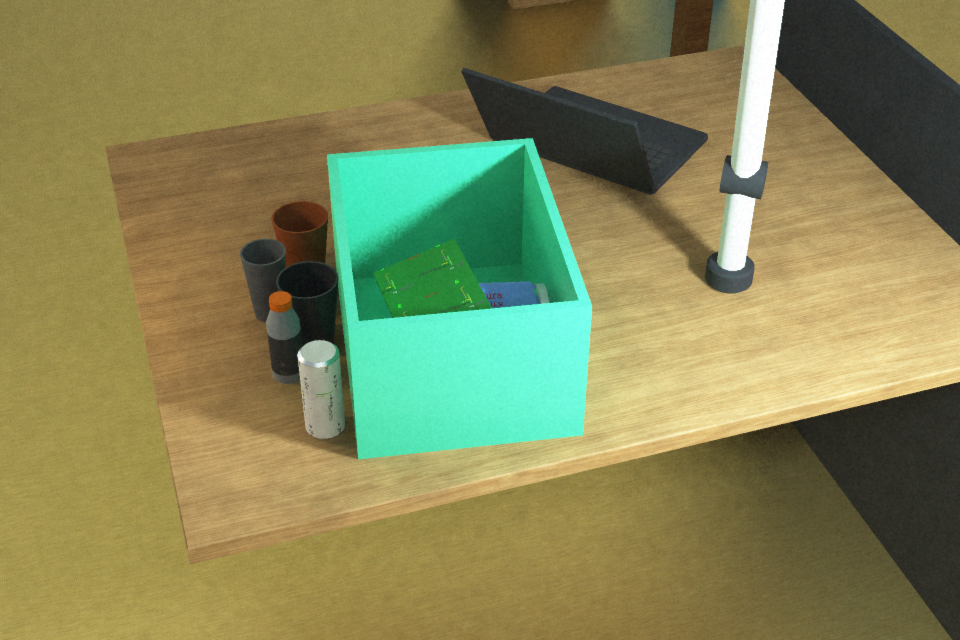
Figure out the depth difference between the cup located at (302,231) and the closer pixel (469,315)
[centimeters] -> 42 centimetres
Work out how far pixel (372,294) is from the camera's viewpoint. [centimeters] -> 200 centimetres
Which of the laptop located at (585,132) or the bottle located at (283,338) is the shorter distance from the camera? -> The bottle
Estimate the extra distance from the camera to pixel (553,491) compared with pixel (360,251). [centimeters] -> 63 centimetres
Is pixel (414,440) nearer to the point the photo was taken from than pixel (398,258)? -> Yes
For this image, is pixel (187,494) less than 71 centimetres away from the camera? -> No
